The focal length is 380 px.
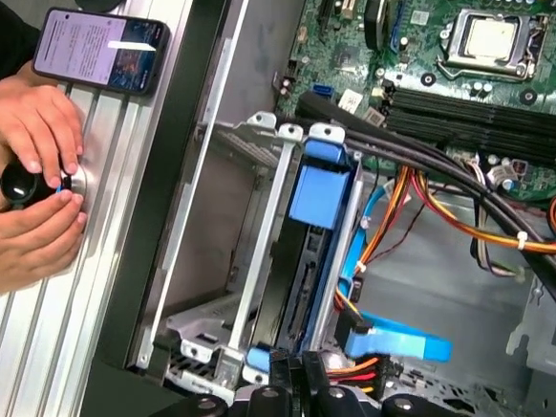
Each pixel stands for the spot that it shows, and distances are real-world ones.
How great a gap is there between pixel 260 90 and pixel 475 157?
17.2 centimetres

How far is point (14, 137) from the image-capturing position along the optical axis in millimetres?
356

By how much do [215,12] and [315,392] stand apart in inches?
6.86

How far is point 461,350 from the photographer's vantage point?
0.995 ft

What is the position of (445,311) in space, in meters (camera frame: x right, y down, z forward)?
(0.137, 0.084, 0.308)

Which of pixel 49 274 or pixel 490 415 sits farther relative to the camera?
pixel 49 274

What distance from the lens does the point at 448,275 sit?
0.310m

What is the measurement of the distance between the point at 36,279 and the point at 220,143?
0.283 meters

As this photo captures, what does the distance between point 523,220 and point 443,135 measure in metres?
0.101

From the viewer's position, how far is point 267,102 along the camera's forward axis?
32.1 cm

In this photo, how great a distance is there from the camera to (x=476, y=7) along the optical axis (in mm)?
305

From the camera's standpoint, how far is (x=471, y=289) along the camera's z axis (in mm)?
305

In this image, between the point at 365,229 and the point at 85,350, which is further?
the point at 85,350

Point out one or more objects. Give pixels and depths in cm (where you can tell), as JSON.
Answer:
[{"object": "flat blue data cable", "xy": [395, 341]}, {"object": "disk", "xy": [302, 280], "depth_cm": 18.6}, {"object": "phone", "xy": [100, 50], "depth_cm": 40.0}, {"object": "metal drive cage", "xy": [253, 262], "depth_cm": 19.1}]

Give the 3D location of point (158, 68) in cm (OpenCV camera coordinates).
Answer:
(-12.4, -14.5, 38.7)

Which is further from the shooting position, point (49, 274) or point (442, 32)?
point (49, 274)

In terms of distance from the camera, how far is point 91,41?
15.92 inches

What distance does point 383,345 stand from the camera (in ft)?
0.552
